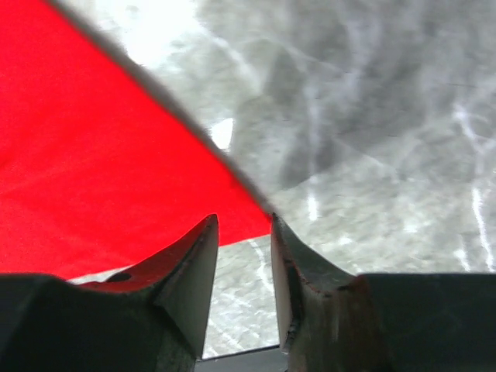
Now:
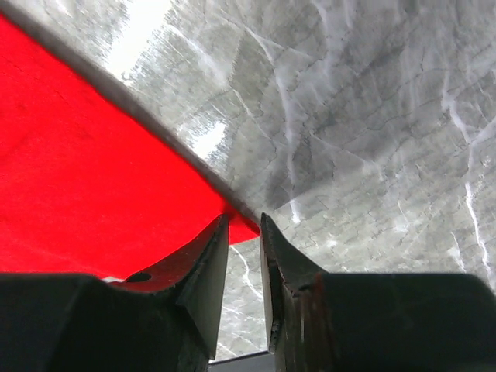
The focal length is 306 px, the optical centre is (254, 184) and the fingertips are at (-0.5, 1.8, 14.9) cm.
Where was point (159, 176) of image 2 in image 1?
[190, 171]
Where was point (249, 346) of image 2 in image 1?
[256, 339]
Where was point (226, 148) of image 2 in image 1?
[255, 148]
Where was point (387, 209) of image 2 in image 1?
[399, 210]
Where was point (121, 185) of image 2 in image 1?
[154, 178]
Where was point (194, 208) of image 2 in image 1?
[219, 203]
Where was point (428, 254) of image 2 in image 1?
[436, 255]
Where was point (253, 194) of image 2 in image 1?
[275, 191]
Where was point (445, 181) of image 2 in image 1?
[454, 186]
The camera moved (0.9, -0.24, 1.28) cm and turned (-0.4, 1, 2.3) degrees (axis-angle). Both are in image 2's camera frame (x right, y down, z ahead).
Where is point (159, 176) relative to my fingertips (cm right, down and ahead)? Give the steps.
In image 1: (190, 171)
Lens distortion: small
Corrected for the turn = (190, 171) rotated by (0.4, -1, -2.3) degrees = (184, 172)
Shift in x = 184 - 159 = 25 px
Pixels from centre = 184 - 254 = -70 px
Depth = (focal length * move right - pixels from centre * move ahead) / shift = (306 * 0.9 - (-70) * 1.28) / 25 = (275.4 - (-89.6)) / 25 = 365 / 25 = 14.6 cm
Right of the camera = (x - centre x) * depth / focal length = (159 - 254) * 14.6 / 306 = -4.5 cm
Down from the camera = (y - centre y) * depth / focal length = (176 - 184) * 14.6 / 306 = -0.4 cm
From the fingertips = (right, down, depth) - fingertips = (-4.5, -0.4, 14.6) - (-0.5, 1.8, 14.9) = (-4.0, -2.2, -0.3) cm
Would closing now pinch that exact spot? maybe
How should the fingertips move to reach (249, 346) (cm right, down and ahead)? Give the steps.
In image 1: (256, 339)
Lens distortion: small, but there's too little parallax to triangulate reliably
Estimated depth ≈ 31.0 cm
Right of the camera = (x - centre x) * depth / focal length = (249 - 254) * 31.0 / 306 = -0.5 cm
Down from the camera = (y - centre y) * depth / focal length = (346 - 184) * 31.0 / 306 = 16.4 cm
From the fingertips = (right, down, depth) - fingertips = (-0.5, 16.4, 31.0) - (-0.5, 1.8, 14.9) = (0.0, 14.6, 16.1) cm
Would closing now pinch that exact spot? no
